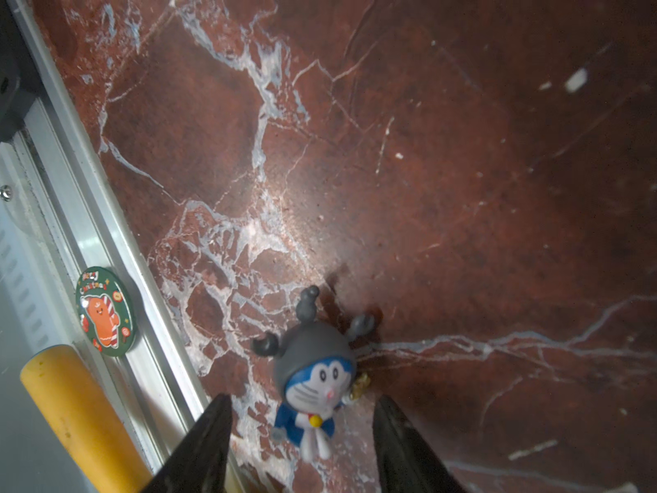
excess range of point (260, 247) relative to the grey-headed figurine at (315, 380): 33 mm
estimated depth of point (111, 28): 132 mm
measured depth of point (18, 422): 189 mm
sensor-to-point (364, 268) distance: 107 mm
foreground pick, point (253, 161) vs point (338, 381): point (338, 381)
camera depth of point (576, 226): 89 mm
distance from the grey-headed figurine at (315, 380) to point (576, 226): 88 mm
point (111, 28) to point (338, 381) dist: 190 mm
